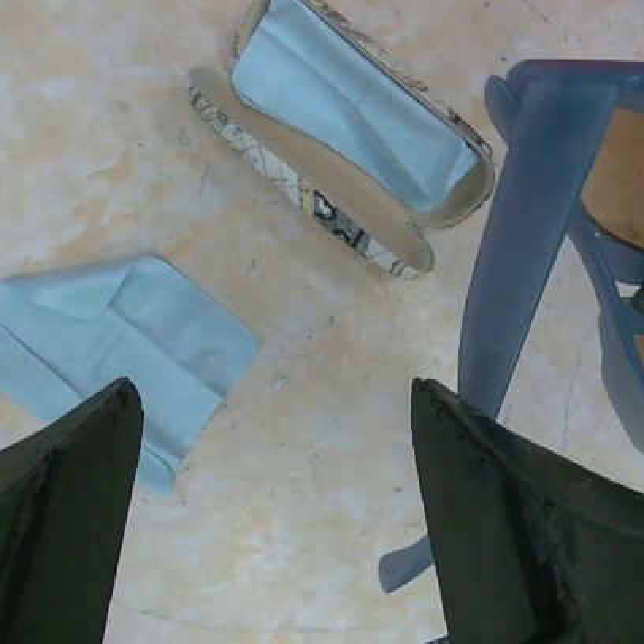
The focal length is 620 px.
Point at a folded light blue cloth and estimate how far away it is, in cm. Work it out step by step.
Pixel: (108, 348)
Edge pixels: (7, 277), (213, 412)
Apparent size = √((213 - 7)² + (412 - 277)²) = 246 px
Real size ≈ 13.1 cm
Distance from the camera = focal length · real size / apparent size = 620 · 13.1 / 246 = 33.0 cm
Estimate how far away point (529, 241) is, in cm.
12.2
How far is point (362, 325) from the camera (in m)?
0.350
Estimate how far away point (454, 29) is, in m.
0.367
